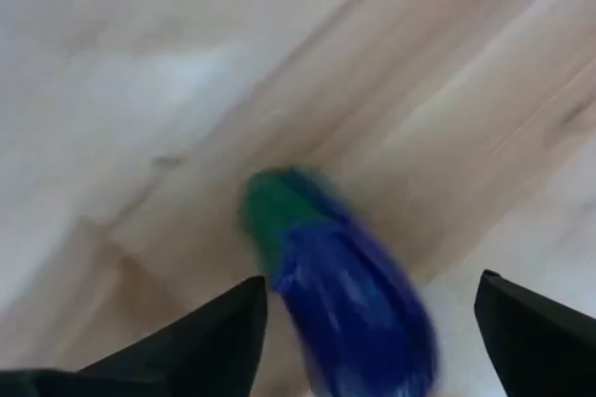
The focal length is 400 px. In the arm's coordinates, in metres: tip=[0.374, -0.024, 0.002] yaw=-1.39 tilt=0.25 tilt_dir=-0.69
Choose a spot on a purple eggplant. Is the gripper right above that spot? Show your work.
Purple eggplant: pixel (347, 310)
Where the gripper would land: (369, 293)
Offset right in the picture: about -0.010 m
Offset up in the picture: about 0.003 m
Picture right, in the arm's axes = (cos(yaw), sin(yaw)) = (cos(-1.39), sin(-1.39)) = (0.180, -0.984)
Picture up, in the arm's axes = (-sin(yaw), cos(yaw)) = (0.984, 0.180)
Move = offset right * picture right + offset up * picture up = -0.010 * (0.180, -0.984) + 0.003 * (0.984, 0.180) = (0.001, 0.010) m
New position = tip + move = (0.374, -0.024) + (0.001, 0.010) = (0.375, -0.014) m
Distance to move = sqrt(0.001^2 + 0.010^2) = 0.010 m
Lined up (within 0.02 m)? 0.010 < 0.02, so yes
